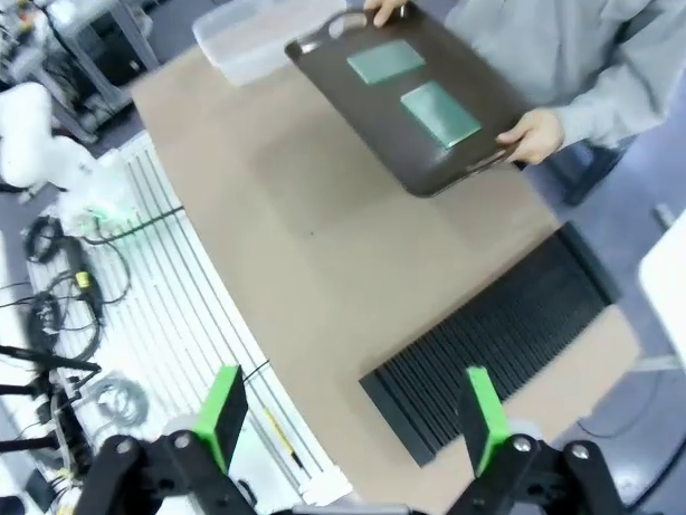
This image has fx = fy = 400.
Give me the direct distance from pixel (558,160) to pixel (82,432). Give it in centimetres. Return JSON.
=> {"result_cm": 198.5}
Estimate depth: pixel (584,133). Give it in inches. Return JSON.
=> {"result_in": 21.1}
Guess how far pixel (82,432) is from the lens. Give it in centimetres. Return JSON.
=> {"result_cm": 78.3}
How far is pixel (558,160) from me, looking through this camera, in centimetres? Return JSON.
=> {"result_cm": 156.4}
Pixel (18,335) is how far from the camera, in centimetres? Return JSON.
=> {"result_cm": 82.0}
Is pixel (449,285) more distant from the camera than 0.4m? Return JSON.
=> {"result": true}
